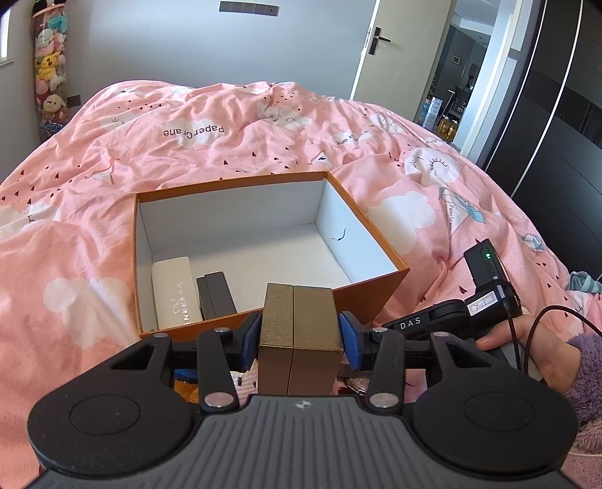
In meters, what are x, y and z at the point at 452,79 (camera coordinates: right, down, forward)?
(2.659, -3.028, 3.737)

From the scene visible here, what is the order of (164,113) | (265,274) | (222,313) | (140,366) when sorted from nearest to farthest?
(140,366)
(222,313)
(265,274)
(164,113)

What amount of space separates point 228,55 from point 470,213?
2.032m

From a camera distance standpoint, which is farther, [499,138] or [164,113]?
[499,138]

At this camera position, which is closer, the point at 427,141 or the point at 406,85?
the point at 427,141

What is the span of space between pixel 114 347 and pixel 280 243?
30.4 cm

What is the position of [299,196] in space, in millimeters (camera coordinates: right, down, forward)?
(-5, -89, 451)

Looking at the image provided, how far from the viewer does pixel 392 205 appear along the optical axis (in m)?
0.447

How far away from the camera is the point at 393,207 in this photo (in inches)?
17.52

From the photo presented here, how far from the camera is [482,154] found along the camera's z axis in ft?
5.871

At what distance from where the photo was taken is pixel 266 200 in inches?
16.96

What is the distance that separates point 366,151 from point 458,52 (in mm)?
5211

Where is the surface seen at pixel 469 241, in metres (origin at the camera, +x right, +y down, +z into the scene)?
(0.270, -0.015, 0.395)

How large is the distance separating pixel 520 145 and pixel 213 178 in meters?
2.073

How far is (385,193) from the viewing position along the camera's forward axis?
477 mm

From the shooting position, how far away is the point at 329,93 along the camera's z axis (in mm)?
2076

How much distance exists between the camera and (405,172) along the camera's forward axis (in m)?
0.689

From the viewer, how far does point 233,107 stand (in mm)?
765

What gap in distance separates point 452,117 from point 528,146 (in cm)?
279.0

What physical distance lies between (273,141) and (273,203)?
14.14 inches

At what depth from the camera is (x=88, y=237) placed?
12.78 inches

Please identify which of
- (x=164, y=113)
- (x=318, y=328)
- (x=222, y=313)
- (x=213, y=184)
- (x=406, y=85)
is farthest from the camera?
(x=406, y=85)

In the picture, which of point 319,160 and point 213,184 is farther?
point 319,160
